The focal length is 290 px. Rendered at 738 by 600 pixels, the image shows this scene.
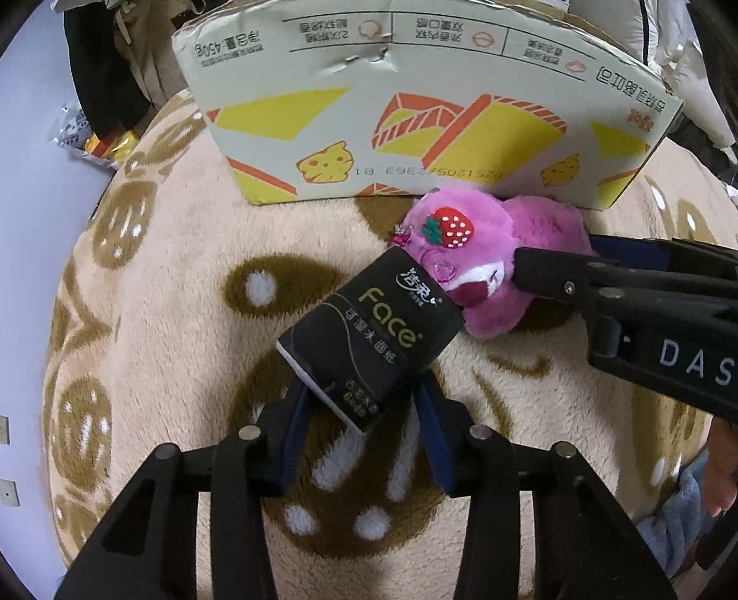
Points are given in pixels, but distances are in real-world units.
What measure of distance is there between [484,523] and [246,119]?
15.4 cm

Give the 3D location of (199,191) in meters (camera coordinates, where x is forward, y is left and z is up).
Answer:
(0.170, 0.118, 0.076)

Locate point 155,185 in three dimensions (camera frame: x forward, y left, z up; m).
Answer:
(0.187, 0.182, 0.098)

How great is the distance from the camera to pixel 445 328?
109 mm

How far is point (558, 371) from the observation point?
0.127 meters

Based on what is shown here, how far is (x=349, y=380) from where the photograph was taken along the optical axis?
0.096 metres

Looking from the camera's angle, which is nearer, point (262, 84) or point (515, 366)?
point (262, 84)

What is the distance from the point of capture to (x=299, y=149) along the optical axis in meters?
0.117

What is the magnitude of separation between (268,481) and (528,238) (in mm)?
132

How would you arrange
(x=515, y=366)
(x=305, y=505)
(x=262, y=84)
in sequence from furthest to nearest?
(x=515, y=366) > (x=305, y=505) > (x=262, y=84)

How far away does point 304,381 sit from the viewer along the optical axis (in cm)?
9.8

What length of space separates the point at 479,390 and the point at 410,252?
71 mm

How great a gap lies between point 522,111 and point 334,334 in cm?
12.0

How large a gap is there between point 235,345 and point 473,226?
11.8cm

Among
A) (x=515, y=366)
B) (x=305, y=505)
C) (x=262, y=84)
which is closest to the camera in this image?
(x=262, y=84)

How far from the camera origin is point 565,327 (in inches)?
5.27

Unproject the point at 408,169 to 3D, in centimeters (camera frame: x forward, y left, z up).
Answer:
(13.2, -2.0, 6.4)

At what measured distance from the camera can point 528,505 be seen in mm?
103

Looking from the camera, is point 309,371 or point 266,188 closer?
point 309,371

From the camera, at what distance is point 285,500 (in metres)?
0.107

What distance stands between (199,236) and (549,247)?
18.8cm

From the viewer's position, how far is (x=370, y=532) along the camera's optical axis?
0.104m

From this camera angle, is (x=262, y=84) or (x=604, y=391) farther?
(x=604, y=391)
